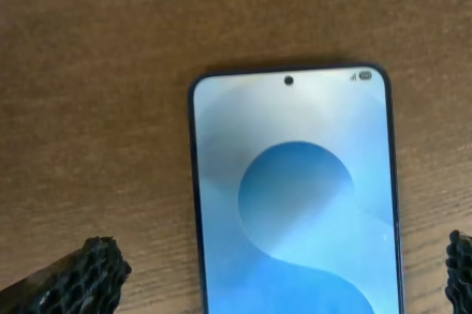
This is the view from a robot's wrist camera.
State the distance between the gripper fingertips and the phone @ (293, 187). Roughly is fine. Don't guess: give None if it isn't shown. ~4 cm.
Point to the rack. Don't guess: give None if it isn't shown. None
